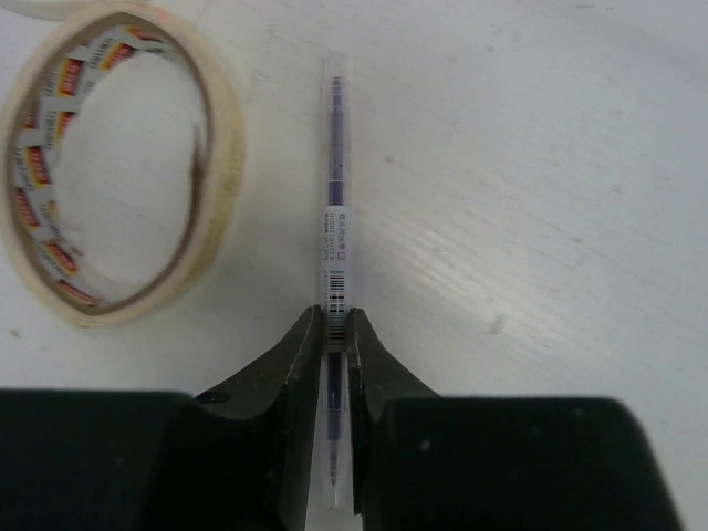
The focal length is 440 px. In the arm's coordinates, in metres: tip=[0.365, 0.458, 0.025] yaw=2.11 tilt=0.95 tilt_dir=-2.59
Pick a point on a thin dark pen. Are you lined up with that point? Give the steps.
Thin dark pen: at (335, 199)
Where the gripper would land if lowered straight down: (336, 320)
Offset right in the picture ≈ 0.000 m
Offset up in the picture ≈ 0.041 m
Picture right, in the arm's axes = (cos(yaw), sin(yaw)) = (cos(2.11), sin(2.11)) = (-0.513, 0.858)
Picture up, in the arm's axes = (-sin(yaw), cos(yaw)) = (-0.858, -0.513)
Move = offset right × picture right + offset up × picture up = 0.000 × (-0.513, 0.858) + 0.041 × (-0.858, -0.513) = (-0.035, -0.021) m
Target = tip + move = (0.365, 0.458) + (-0.035, -0.021) = (0.330, 0.437) m
Length of the move = √((-0.035)² + (-0.021)²) = 0.041 m
Lined up (within 0.02 m)? 0.041 ≥ 0.02, so no
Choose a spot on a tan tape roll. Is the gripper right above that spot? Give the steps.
Tan tape roll: at (111, 165)
Where the gripper would land if lowered straight down: (336, 320)
Offset right in the picture ≈ -0.079 m
Offset up in the picture ≈ 0.053 m
Picture right, in the arm's axes = (cos(yaw), sin(yaw)) = (cos(2.11), sin(2.11)) = (-0.513, 0.858)
Picture up, in the arm's axes = (-sin(yaw), cos(yaw)) = (-0.858, -0.513)
Move = offset right × picture right + offset up × picture up = -0.079 × (-0.513, 0.858) + 0.053 × (-0.858, -0.513) = (-0.005, -0.095) m
Target = tip + move = (0.365, 0.458) + (-0.005, -0.095) = (0.360, 0.363) m
Length of the move = √((-0.005)² + (-0.095)²) = 0.095 m
Lined up (within 0.02 m)? 0.095 ≥ 0.02, so no
